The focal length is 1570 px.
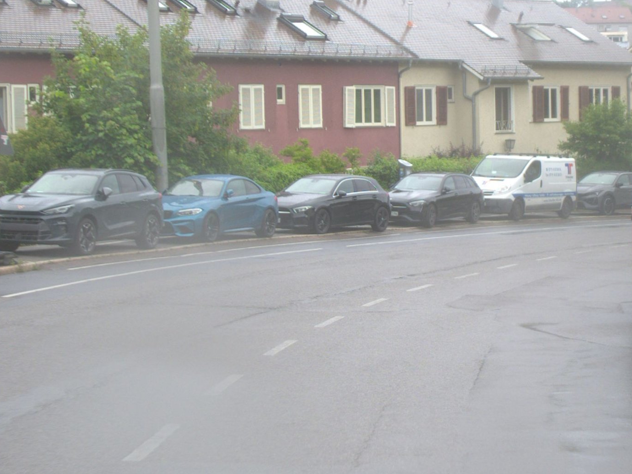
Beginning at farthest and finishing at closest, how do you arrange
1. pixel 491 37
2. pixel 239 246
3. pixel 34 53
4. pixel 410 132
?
pixel 491 37 → pixel 410 132 → pixel 34 53 → pixel 239 246

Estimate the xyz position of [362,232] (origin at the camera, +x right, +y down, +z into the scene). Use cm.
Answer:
(117, -10, 3940)

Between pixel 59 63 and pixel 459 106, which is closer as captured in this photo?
pixel 59 63

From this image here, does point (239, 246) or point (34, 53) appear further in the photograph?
point (34, 53)

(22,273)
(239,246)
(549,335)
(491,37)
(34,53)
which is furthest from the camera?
(491,37)

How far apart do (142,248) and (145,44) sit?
1177cm

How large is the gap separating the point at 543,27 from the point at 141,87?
105 feet

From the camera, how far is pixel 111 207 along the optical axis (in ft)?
96.3

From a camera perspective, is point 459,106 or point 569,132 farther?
point 569,132

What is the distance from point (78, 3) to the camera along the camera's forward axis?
162 ft

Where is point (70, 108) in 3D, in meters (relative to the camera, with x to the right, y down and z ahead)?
(-6.19, -3.20, 39.59)

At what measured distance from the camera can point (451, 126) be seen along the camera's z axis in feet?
195

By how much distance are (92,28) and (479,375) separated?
2835cm

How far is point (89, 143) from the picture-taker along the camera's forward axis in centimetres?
3771

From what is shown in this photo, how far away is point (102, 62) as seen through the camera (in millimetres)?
37735

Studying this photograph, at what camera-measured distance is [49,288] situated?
22833 mm

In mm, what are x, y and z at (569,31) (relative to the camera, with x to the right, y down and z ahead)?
(10820, -8696, 67094)

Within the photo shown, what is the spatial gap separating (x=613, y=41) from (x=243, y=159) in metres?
32.2

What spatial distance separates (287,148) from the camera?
44921mm

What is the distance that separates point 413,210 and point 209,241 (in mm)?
9694

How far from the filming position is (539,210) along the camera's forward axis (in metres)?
48.0

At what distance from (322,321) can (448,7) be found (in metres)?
46.5

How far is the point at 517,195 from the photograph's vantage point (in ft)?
155
